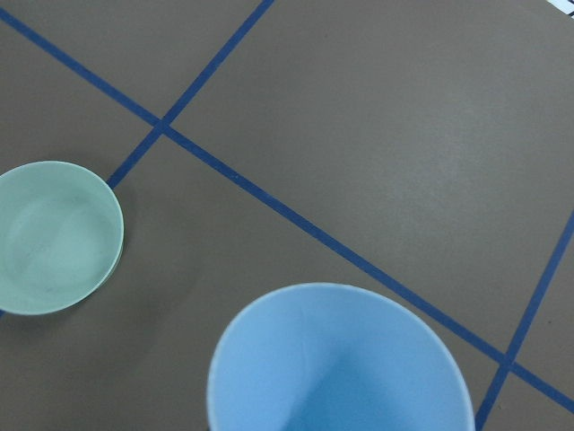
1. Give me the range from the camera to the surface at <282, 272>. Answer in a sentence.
The range from the camera to the surface at <282, 272> is 378 millimetres.
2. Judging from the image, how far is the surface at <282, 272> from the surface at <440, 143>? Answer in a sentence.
The distance from the surface at <282, 272> to the surface at <440, 143> is 215 millimetres.
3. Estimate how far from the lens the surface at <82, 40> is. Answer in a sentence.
Measured from the camera, the surface at <82, 40> is 416 millimetres away.
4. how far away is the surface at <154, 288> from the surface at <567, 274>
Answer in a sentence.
Going straight from the surface at <567, 274> to the surface at <154, 288> covers 398 millimetres.
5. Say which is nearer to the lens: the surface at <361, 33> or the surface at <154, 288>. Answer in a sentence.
Between the surface at <361, 33> and the surface at <154, 288>, the one closer to the camera is the surface at <154, 288>.
